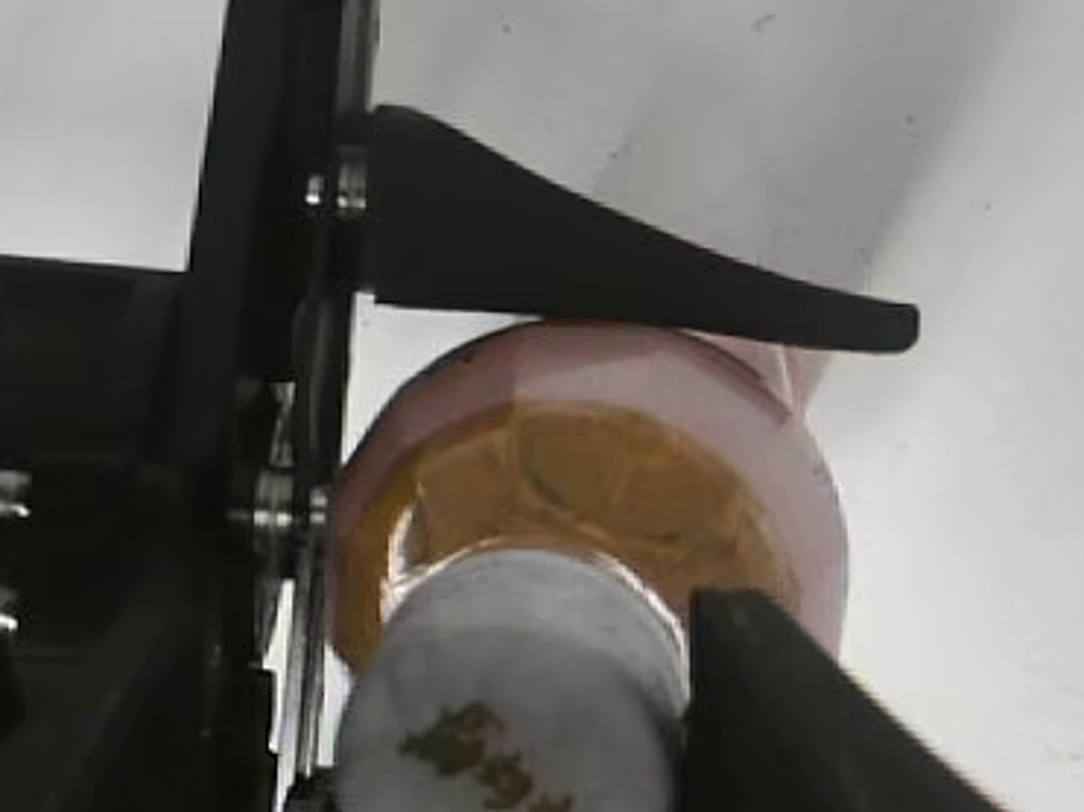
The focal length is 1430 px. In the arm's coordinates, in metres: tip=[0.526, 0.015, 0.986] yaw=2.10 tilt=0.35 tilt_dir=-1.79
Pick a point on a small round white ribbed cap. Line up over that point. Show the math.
Small round white ribbed cap: pixel (506, 737)
Where the gripper would land: (446, 706)
Error right in the picture ~ 0.006 m
Error up in the picture ~ -0.001 m
Picture right, in the arm's axes = (cos(yaw), sin(yaw)) = (cos(2.10), sin(2.10)) = (-0.505, 0.863)
Picture up, in the arm's axes = (-sin(yaw), cos(yaw)) = (-0.863, -0.505)
Move = error right * picture right + error up * picture up = 0.006 * (-0.505, 0.863) + (-0.001) * (-0.863, -0.505) = (-0.002, 0.006) m
New position = tip + move = (0.526, 0.015) + (-0.002, 0.006) = (0.524, 0.021) m
Length of the move = sqrt((-0.002)**2 + 0.006**2) = 0.006 m
Lined up already (within 0.02 m)? 0.006 < 0.02, so yes
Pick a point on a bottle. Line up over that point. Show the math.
Bottle: pixel (574, 474)
Where the gripper would land: (446, 706)
Error right in the picture ~ 0.005 m
Error up in the picture ~ 0.010 m
Picture right, in the arm's axes = (cos(yaw), sin(yaw)) = (cos(2.10), sin(2.10)) = (-0.505, 0.863)
Picture up, in the arm's axes = (-sin(yaw), cos(yaw)) = (-0.863, -0.505)
Move = error right * picture right + error up * picture up = 0.005 * (-0.505, 0.863) + 0.010 * (-0.863, -0.505) = (-0.011, -0.001) m
New position = tip + move = (0.526, 0.015) + (-0.011, -0.001) = (0.515, 0.014) m
Length of the move = sqrt((-0.011)**2 + (-0.001)**2) = 0.011 m
Lined up already (within 0.02 m)? 0.011 < 0.02, so yes
